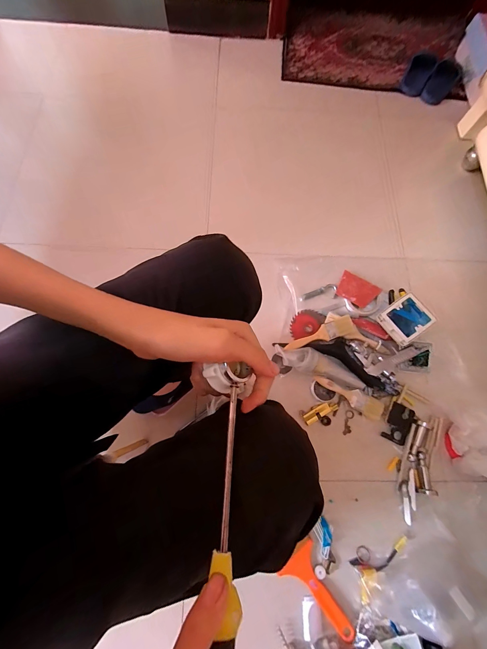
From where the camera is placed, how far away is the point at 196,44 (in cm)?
110.3

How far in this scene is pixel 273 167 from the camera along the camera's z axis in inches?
49.18

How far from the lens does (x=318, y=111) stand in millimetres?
1010

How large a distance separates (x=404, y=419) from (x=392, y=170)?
0.979m

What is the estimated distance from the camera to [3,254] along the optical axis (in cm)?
22.9

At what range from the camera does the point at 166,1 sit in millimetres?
966

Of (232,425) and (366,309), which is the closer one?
(232,425)

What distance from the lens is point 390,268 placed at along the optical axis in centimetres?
81.5

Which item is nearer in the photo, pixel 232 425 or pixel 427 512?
pixel 232 425

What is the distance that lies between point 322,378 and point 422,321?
321mm

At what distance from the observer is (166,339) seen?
0.633 feet

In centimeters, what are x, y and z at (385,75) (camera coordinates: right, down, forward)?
(54.8, -96.4, 102.7)

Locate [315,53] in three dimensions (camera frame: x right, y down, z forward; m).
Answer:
(0.282, -1.068, 1.045)

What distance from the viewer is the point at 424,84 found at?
3.216 feet

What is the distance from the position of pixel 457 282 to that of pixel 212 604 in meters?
0.979

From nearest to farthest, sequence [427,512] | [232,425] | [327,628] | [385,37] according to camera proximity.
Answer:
[232,425] → [327,628] → [427,512] → [385,37]

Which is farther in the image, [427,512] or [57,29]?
[57,29]

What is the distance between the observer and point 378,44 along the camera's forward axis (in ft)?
3.471

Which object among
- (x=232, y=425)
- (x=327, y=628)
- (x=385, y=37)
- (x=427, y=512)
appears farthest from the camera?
(x=385, y=37)

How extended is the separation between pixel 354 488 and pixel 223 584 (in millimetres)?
623

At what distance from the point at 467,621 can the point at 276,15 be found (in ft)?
6.114

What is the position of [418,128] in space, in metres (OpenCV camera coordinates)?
(0.662, -0.739, 1.003)

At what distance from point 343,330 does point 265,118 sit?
0.996m
